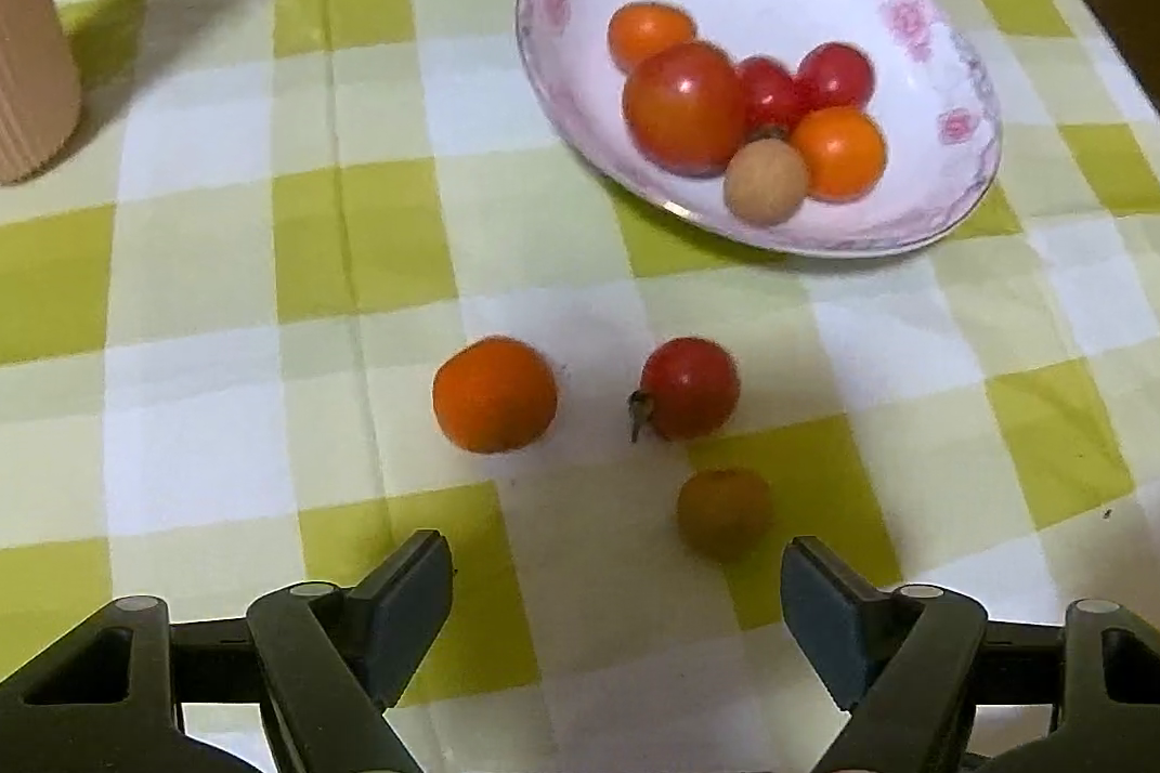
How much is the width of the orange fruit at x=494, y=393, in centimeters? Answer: 3.2 centimeters, roughly.
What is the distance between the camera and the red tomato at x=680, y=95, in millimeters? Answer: It's roughly 240 millimeters from the lens.
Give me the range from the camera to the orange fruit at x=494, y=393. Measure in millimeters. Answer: Approximately 203 millimeters.
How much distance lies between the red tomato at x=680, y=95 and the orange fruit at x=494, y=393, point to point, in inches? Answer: Best guess: 4.3 inches.
